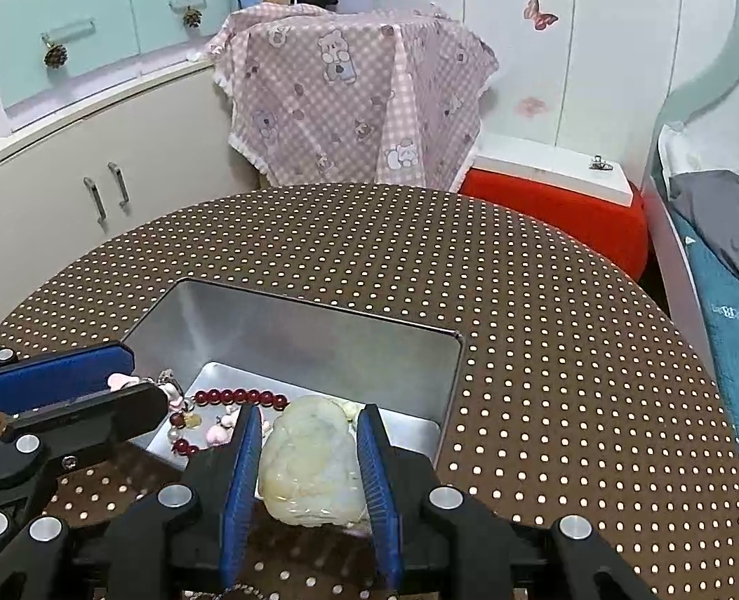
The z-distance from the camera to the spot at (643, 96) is 120.0 cm.
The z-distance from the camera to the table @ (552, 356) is 25.8 cm.
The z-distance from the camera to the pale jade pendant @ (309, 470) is 11.2 cm.
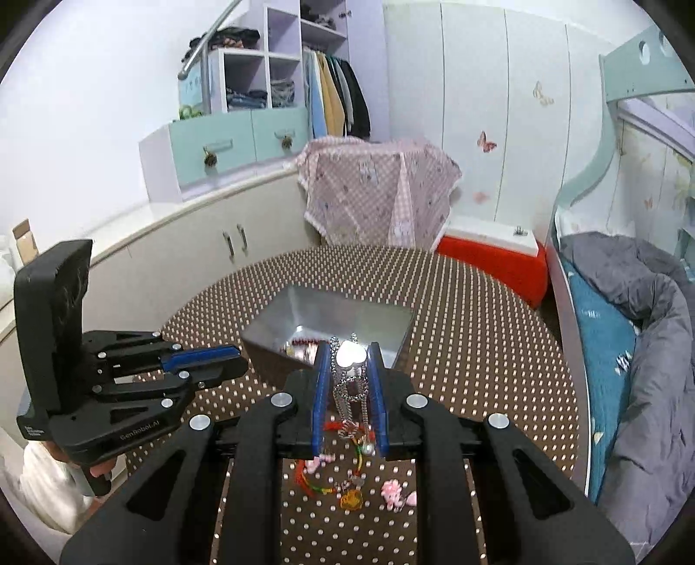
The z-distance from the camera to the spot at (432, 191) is 124.6 cm.
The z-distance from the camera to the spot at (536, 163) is 115.8 cm.
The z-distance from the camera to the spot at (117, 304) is 55.9 cm.
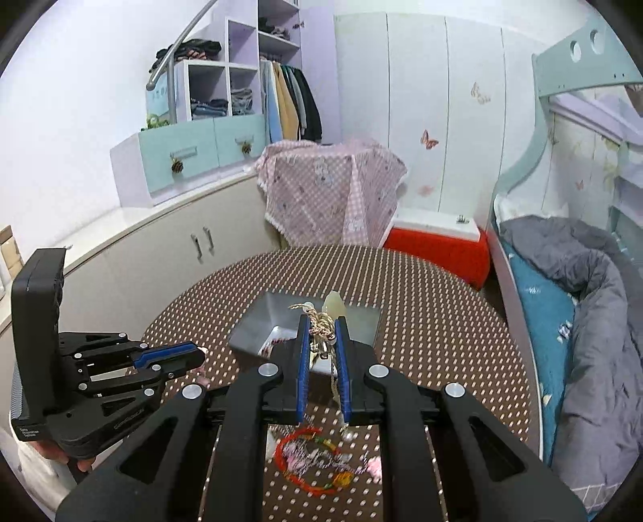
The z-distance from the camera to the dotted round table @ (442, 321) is 32.2 cm.
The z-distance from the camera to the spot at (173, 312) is 36.7 cm.
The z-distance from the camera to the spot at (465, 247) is 126.3 cm.
